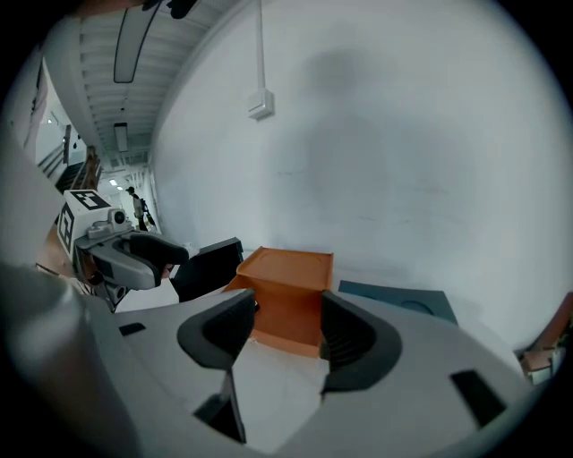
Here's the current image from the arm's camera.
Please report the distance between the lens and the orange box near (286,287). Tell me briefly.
It's about 30.2 centimetres away.
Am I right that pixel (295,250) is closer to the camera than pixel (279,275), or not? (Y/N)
N
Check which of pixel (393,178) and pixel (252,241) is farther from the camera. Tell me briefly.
Pixel (252,241) is the more distant one.
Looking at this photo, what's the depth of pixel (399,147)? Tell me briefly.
Pixel (399,147) sits about 23.9 centimetres away.
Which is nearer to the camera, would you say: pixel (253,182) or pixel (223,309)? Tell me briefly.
The closer one is pixel (223,309).
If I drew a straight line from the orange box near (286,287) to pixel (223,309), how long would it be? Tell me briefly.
The distance is about 26.0 centimetres.
